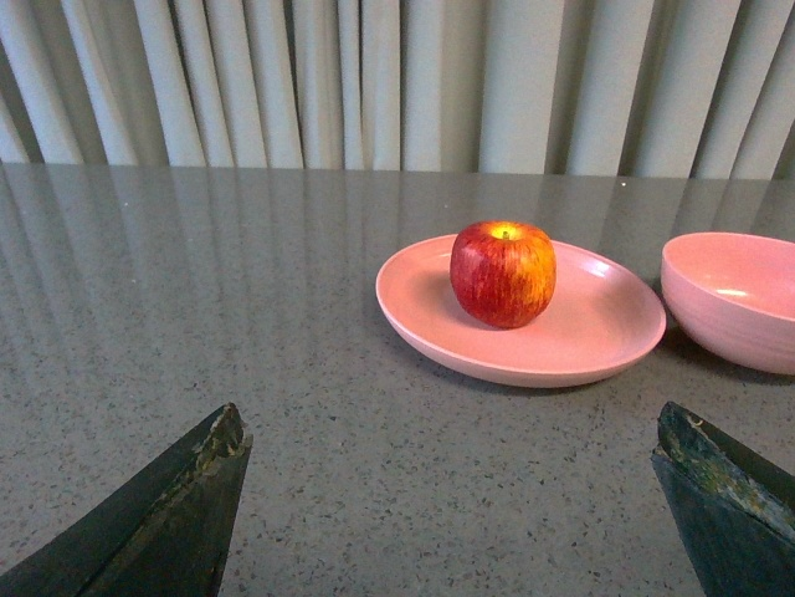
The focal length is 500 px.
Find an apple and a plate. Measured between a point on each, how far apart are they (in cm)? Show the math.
Apple: at (503, 275), depth ≈ 30.9 cm
Plate: at (584, 337), depth ≈ 33.3 cm
Gap across the image ≈ 7.2 cm
Depth gap = 33.3 - 30.9 = 2.4 cm
Total distance = √(gap across the image² + depth gap²) = √(7.2² + 2.4²) = 7.6 cm
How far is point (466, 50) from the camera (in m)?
0.665
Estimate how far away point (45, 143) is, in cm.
70.6
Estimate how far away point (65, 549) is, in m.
0.063
